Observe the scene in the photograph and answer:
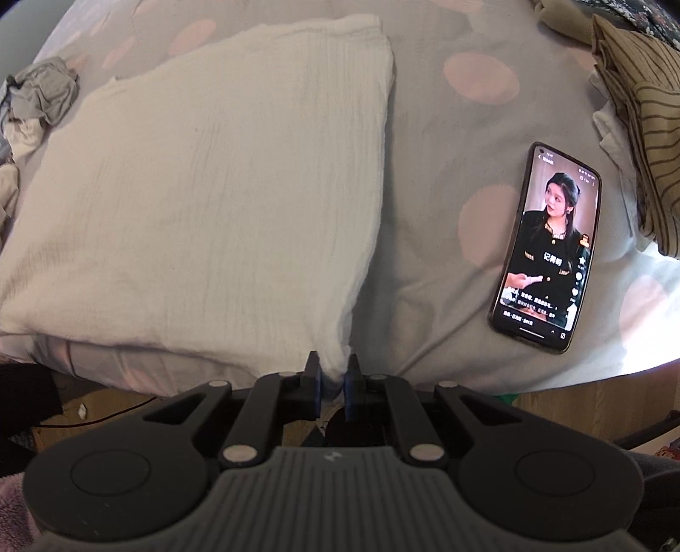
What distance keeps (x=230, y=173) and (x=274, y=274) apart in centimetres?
9.8

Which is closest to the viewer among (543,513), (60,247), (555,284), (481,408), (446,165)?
(543,513)

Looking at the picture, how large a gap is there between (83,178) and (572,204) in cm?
48.5

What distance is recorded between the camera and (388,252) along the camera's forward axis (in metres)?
0.219

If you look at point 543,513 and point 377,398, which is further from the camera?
point 377,398

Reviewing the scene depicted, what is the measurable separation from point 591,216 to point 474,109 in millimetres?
130

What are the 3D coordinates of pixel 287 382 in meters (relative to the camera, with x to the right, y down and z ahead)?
(-0.015, 0.030, 0.098)

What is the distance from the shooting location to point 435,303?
20.9 cm

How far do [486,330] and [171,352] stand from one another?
0.247 meters

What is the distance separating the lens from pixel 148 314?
8.87 inches

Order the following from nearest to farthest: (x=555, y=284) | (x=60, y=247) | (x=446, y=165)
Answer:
(x=555, y=284) → (x=446, y=165) → (x=60, y=247)

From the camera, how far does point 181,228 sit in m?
0.237

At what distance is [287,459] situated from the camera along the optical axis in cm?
5.5

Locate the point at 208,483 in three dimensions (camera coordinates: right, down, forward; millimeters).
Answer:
(-23, 36, 48)

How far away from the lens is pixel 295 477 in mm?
50

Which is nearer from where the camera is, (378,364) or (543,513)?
(543,513)

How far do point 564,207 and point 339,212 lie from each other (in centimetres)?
17.3

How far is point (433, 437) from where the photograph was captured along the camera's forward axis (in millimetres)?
63

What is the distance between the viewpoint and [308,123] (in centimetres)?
23.5

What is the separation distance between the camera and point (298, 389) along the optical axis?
9.8 cm

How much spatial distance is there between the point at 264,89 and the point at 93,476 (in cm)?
30.8

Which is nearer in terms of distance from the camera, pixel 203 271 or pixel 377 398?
pixel 377 398

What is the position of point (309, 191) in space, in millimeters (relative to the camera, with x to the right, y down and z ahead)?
(-18, -69, 223)
